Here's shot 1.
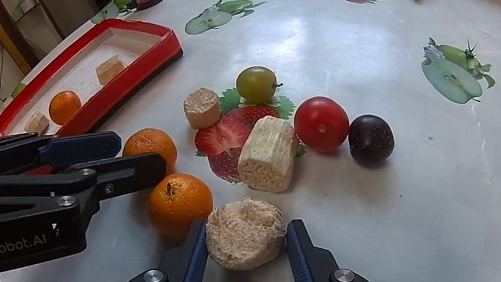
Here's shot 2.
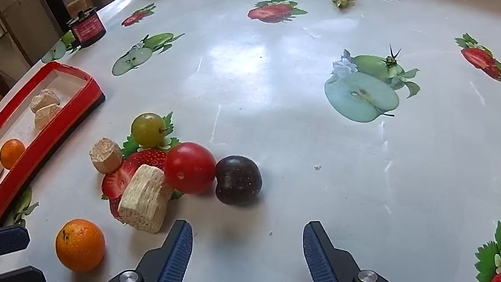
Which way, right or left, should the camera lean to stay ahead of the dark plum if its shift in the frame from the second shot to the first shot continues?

Right

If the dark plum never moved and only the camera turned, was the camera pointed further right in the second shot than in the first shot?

Yes

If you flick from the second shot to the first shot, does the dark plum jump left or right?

Right

